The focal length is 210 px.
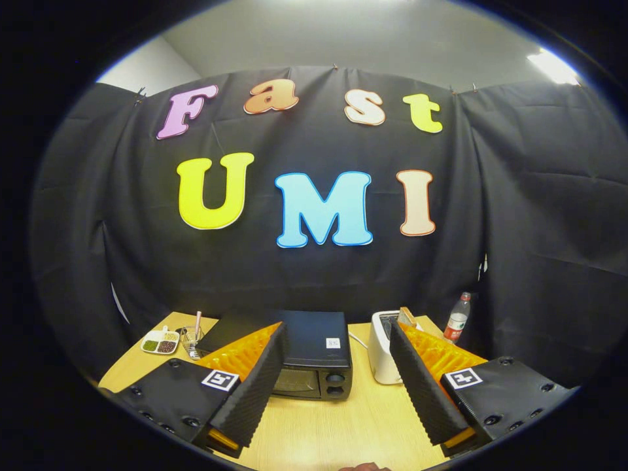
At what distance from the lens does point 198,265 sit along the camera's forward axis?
2.298ft

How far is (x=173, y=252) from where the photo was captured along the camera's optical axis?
693 millimetres

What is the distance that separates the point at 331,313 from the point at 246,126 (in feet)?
2.508

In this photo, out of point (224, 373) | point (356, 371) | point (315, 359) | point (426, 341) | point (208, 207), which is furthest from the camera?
point (208, 207)

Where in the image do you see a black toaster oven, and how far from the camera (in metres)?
(314, 356), 0.325 metres

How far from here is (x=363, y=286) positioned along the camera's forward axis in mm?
719

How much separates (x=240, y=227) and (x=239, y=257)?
116 millimetres

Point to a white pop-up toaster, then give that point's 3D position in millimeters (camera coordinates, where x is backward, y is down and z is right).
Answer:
[384, 354], at (-376, 303, 146)

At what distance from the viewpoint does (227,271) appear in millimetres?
704

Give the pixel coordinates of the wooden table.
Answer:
[343,424]

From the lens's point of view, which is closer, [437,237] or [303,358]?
[303,358]

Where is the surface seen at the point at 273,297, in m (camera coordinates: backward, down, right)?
(-0.714, 0.253, -0.151)

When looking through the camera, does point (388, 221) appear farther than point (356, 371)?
Yes

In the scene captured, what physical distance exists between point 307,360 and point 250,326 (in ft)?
0.586

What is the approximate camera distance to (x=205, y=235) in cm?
68.7

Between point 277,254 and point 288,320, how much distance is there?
0.290m

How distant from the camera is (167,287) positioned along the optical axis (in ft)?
2.316

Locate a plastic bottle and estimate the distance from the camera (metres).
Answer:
(457, 318), 0.496 metres

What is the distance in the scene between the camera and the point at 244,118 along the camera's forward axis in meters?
0.646

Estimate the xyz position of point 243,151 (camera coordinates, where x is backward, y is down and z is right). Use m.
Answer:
(-0.657, -0.335, -0.256)

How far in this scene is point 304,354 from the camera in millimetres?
331

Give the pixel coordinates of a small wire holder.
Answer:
[192,337]
